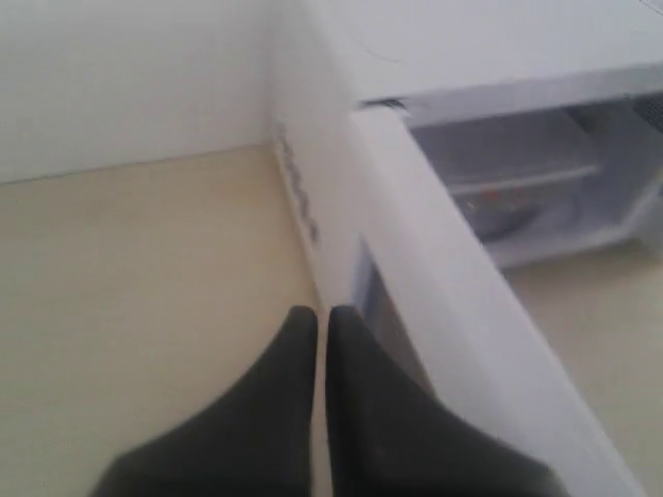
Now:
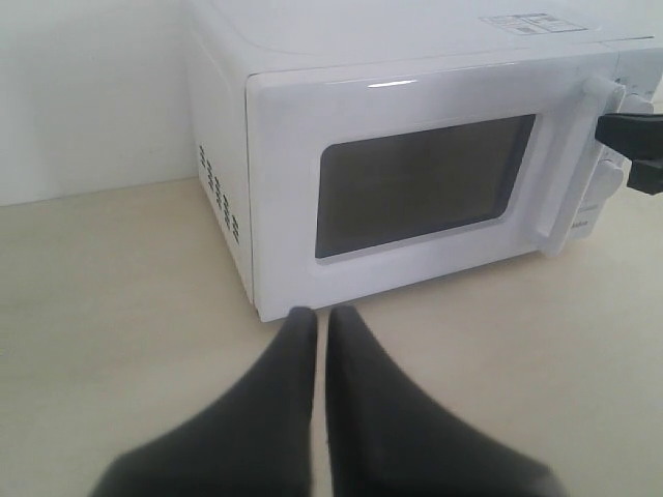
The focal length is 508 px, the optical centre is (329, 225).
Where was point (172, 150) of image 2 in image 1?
[245, 118]
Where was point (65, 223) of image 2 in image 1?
[137, 196]
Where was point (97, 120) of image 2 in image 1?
[167, 88]
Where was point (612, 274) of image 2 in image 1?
out of view
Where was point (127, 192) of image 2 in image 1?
[198, 160]
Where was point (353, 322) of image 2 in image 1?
on the gripper
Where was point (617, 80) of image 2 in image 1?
out of view
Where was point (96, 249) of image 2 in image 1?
[169, 230]
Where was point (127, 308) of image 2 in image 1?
[202, 305]
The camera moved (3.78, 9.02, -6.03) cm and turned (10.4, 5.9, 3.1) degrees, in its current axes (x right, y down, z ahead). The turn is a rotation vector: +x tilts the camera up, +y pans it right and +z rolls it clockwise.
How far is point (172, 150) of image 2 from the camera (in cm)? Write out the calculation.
In image 1: (245, 118)
Lens distortion: small
Corrected for the turn = (245, 118) rotated by (-10.4, -5.9, -3.1) degrees = (189, 217)
Shift in y = 217 - 150 = 67 px
Pixels from centre = 217 - 225 = -8 px
Depth = (focal length · move down - pixels from centre · move ahead) / shift = (508 · 9.02 - (-8) · (-6.03)) / 67 = (4582.16 - 48.24) / 67 = 4533.92 / 67 = 67.7 cm
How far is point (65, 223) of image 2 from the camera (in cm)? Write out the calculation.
In image 1: (137, 196)
Lens distortion: small
Corrected for the turn = (137, 196) rotated by (-10.4, -5.9, -3.1) degrees = (74, 302)
Shift in y = 302 - 223 = 79 px
Pixels from centre = 302 - 225 = 77 px
Depth = (focal length · move down - pixels from centre · move ahead) / shift = (508 · 9.02 - 77 · (-6.03)) / 79 = (4582.16 - (-464.31)) / 79 = 5046.47 / 79 = 63.9 cm
